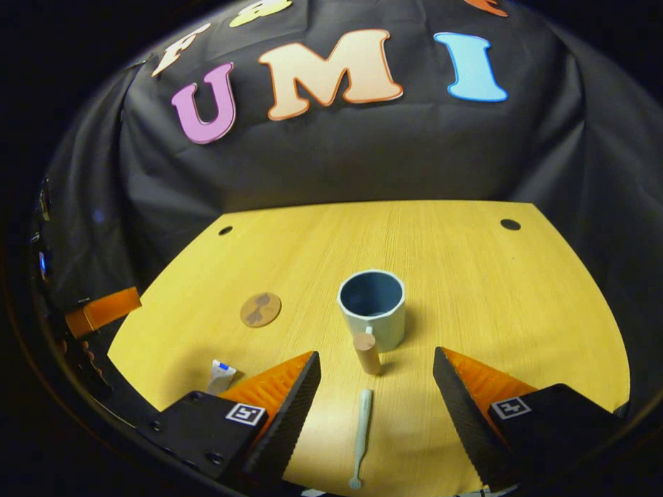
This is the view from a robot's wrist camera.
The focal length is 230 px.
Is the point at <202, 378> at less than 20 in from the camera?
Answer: Yes.
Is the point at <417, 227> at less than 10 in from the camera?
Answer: No.
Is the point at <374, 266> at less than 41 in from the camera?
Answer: Yes.
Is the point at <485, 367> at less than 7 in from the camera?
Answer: Yes.
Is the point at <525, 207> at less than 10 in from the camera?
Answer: No.
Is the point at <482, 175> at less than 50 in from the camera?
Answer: Yes.
